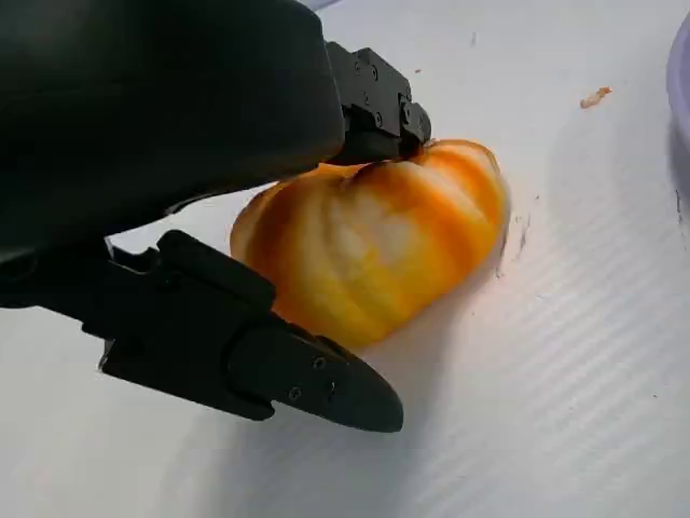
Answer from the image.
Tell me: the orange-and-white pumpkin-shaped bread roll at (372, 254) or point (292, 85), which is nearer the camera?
That would be point (292, 85).
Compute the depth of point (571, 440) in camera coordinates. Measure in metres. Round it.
0.11m.
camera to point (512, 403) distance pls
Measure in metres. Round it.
Roughly 0.12m from the viewpoint.
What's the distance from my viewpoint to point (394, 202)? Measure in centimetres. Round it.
Somewhere near 13cm.
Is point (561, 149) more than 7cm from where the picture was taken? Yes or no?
yes
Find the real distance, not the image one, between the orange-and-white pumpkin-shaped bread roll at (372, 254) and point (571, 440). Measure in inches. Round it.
About 3in.
